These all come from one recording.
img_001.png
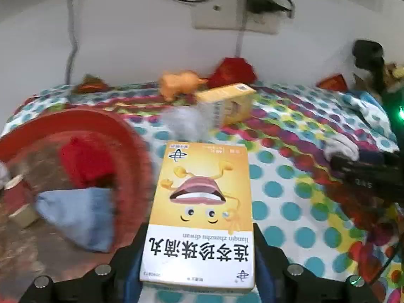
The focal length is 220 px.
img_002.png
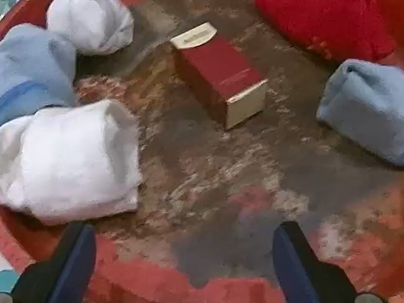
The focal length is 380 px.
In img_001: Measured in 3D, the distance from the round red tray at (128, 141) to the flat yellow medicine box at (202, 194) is 175 millimeters.
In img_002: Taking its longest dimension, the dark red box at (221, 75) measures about 66 millimeters.
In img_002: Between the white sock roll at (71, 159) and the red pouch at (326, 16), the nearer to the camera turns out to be the white sock roll.
